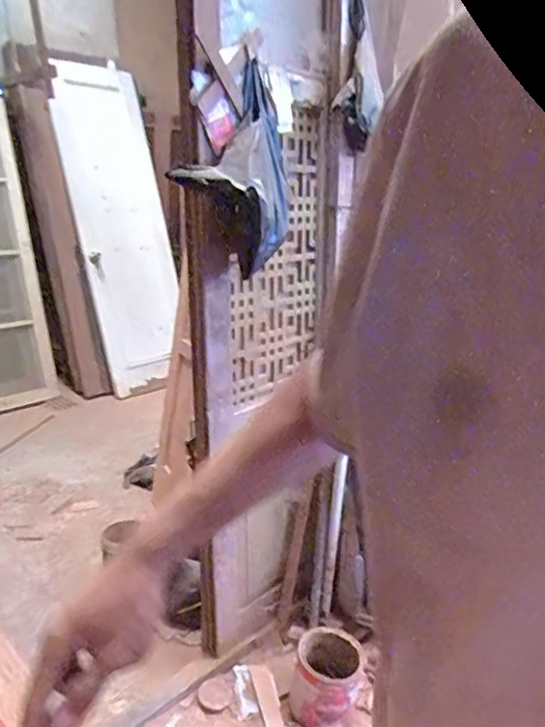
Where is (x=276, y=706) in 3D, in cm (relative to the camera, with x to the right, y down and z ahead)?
(1.2, 92.8, 156.5)

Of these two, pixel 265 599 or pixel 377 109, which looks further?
pixel 265 599

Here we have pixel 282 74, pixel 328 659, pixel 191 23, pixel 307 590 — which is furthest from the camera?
pixel 307 590

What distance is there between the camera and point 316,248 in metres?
1.66

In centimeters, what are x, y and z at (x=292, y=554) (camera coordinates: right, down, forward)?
(6.3, 61.0, 184.7)

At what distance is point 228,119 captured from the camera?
1.35 m

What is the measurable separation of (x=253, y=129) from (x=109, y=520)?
5.759ft

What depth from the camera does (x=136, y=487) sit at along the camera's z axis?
2849 millimetres

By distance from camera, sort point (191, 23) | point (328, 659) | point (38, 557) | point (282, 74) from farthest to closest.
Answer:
1. point (38, 557)
2. point (328, 659)
3. point (282, 74)
4. point (191, 23)

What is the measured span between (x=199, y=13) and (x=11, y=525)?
219.0cm

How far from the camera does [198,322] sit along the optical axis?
55.75 inches

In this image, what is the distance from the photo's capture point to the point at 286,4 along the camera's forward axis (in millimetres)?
1448

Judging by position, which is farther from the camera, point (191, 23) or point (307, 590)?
point (307, 590)

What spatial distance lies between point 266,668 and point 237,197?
1.30m

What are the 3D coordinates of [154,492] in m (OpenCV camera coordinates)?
(-0.572, 0.623, 2.790)

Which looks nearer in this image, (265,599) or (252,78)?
(252,78)

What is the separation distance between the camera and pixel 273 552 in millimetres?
1778

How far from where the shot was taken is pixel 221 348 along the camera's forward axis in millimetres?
1480

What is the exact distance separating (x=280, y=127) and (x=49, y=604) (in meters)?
1.66

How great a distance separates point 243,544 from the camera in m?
1.72

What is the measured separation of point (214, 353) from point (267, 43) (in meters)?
0.77

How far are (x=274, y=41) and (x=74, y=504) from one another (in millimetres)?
2075

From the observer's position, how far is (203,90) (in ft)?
4.28
